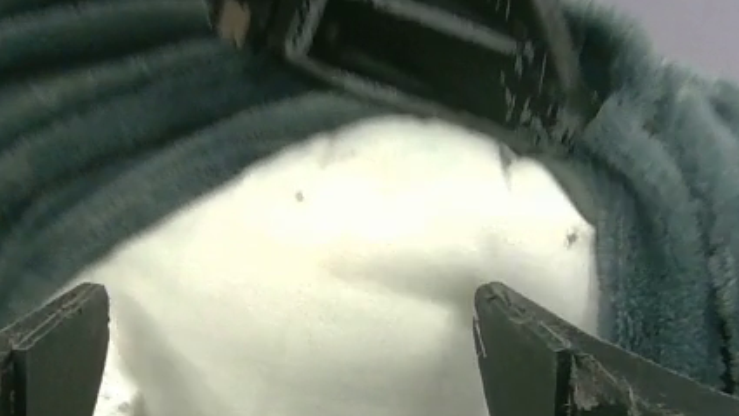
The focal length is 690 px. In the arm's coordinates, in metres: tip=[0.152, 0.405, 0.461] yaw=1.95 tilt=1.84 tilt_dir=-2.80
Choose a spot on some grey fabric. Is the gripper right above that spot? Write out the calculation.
Grey fabric: at (32, 60)
Spot straight below the gripper: (300, 354)
Gap right in the picture: about -0.070 m
Gap up in the picture: about 0.073 m
Picture right, in the arm's axes = (cos(yaw), sin(yaw)) = (cos(1.95), sin(1.95)) = (-0.370, 0.929)
Picture up, in the arm's axes = (-sin(yaw), cos(yaw)) = (-0.929, -0.370)
Move = gap right * picture right + gap up * picture up = -0.070 * (-0.370, 0.929) + 0.073 * (-0.929, -0.370) = (-0.042, -0.092) m
New position = tip + move = (0.152, 0.405) + (-0.042, -0.092) = (0.110, 0.313) m
Length of the move = sqrt((-0.042)^2 + (-0.092)^2) = 0.101 m
Lined up (within 0.02 m)? 0.101 >= 0.02, so no
